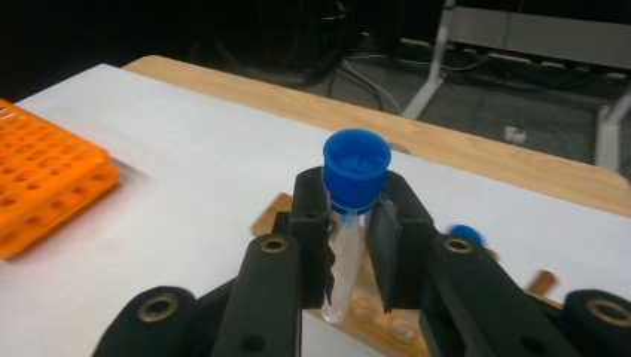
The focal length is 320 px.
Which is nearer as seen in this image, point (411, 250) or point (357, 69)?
point (411, 250)

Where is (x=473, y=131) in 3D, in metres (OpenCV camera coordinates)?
(0.694, -0.203, 1.406)

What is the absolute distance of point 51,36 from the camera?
102.5 cm

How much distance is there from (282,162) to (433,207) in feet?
0.556

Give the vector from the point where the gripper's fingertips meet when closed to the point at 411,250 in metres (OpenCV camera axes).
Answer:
(0.014, 0.011, -0.035)

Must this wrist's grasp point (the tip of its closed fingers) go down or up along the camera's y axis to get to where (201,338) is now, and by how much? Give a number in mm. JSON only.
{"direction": "down", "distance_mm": 23}

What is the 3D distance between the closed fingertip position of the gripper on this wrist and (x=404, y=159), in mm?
269

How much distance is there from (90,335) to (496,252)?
33.0 centimetres

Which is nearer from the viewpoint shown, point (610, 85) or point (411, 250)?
point (411, 250)

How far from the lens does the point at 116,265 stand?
28.4 cm

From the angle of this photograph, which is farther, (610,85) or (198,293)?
(610,85)

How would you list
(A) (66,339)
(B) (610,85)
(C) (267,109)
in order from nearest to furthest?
(A) (66,339)
(C) (267,109)
(B) (610,85)

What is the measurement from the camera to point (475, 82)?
5.547 ft

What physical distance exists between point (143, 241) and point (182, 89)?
0.950ft

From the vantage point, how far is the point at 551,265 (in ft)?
0.864

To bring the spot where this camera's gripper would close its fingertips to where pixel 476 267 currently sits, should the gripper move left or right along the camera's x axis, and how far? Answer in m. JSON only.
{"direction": "right", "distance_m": 0.023}

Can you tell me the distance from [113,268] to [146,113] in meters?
0.257

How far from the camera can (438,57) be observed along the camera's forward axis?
60.78 inches

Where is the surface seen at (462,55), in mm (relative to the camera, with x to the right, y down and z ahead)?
(869, -724, 1901)

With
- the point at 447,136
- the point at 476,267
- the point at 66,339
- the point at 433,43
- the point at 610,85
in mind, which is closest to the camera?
the point at 476,267

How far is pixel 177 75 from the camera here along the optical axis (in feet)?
1.929

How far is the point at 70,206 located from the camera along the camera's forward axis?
0.312 metres

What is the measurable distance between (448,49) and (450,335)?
7.281 ft

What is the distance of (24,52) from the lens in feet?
3.189

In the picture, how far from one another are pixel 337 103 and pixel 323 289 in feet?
1.434

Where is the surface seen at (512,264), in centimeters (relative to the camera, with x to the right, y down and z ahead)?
(16.4, 7.1, 26.6)

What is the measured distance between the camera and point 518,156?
388 mm
